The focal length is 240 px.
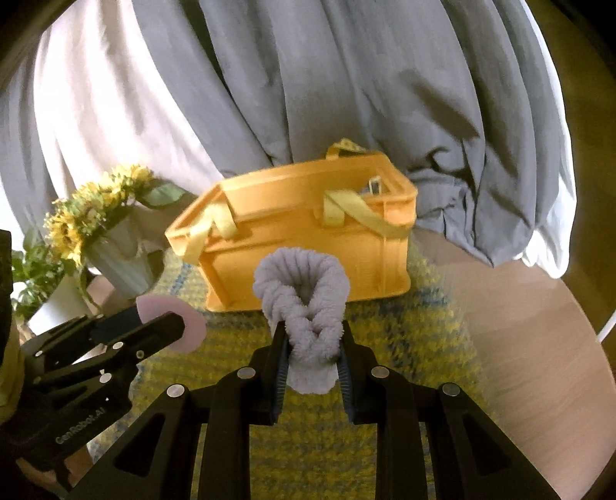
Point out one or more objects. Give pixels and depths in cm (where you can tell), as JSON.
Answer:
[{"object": "ball", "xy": [188, 327], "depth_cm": 13.8}, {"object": "orange crate", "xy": [308, 246]}, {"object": "fluffy lilac fabric band", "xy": [303, 292]}, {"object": "round wooden table", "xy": [539, 327]}]

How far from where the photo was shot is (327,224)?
0.732 ft

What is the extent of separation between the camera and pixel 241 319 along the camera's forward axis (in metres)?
0.308

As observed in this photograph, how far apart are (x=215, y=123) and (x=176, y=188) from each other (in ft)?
0.535

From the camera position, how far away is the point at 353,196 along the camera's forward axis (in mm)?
199

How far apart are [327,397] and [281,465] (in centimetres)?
8.4

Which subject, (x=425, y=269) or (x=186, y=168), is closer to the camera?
(x=425, y=269)

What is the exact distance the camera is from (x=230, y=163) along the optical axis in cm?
40.0

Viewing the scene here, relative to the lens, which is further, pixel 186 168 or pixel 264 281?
pixel 186 168

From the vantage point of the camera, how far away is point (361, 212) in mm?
204

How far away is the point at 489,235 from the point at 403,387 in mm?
361

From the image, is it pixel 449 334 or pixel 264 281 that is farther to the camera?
pixel 449 334

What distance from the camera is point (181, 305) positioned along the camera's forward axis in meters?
0.136

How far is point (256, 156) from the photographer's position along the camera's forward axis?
38.9cm

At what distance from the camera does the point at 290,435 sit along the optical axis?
0.180 m

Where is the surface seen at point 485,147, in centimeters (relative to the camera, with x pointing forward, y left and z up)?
(26.0, -26.9, 18.1)

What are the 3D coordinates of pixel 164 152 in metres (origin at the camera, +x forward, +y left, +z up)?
(0.391, 0.309, 0.238)

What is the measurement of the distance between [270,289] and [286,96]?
33.3 cm
